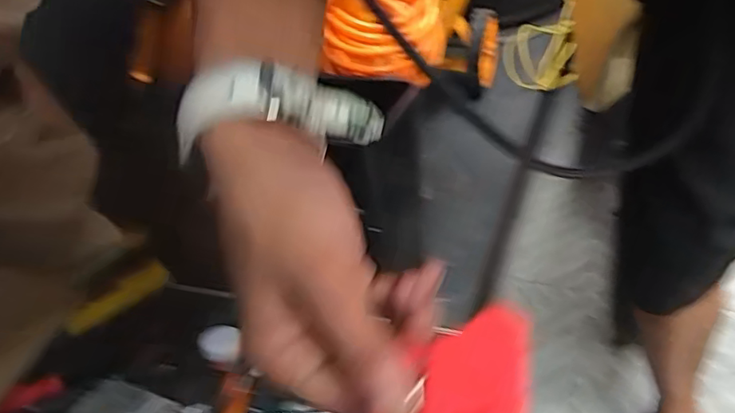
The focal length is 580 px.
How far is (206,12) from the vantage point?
25.7cm

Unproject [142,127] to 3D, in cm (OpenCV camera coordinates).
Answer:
(-24.0, -8.4, 69.3)

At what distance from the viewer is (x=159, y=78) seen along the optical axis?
0.701m

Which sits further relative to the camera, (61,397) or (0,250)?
(61,397)

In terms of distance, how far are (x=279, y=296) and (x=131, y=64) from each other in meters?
0.529

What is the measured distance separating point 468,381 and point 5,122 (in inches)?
9.87

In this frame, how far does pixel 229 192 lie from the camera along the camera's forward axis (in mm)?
239

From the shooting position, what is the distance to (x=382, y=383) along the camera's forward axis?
20.6 cm

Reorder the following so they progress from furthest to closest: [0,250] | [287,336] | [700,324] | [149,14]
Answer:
[149,14] > [700,324] > [0,250] > [287,336]

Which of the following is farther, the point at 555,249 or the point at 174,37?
the point at 555,249

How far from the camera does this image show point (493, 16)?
3.499 ft

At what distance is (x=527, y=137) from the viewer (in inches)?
42.86

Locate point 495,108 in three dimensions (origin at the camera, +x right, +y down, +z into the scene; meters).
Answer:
(0.245, -0.183, 1.088)

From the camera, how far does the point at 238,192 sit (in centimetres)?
23.6

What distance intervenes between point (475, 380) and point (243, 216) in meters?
0.107

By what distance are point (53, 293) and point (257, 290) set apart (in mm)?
356

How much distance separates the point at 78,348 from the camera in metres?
0.634

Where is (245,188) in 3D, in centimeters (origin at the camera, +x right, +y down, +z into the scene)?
(-4.5, -0.6, 23.6)

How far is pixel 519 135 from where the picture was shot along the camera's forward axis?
108.5cm

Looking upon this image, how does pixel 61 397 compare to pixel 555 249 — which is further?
pixel 555 249

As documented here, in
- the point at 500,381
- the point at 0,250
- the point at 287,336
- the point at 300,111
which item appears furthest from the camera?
the point at 0,250

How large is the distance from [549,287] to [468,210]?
20.8cm
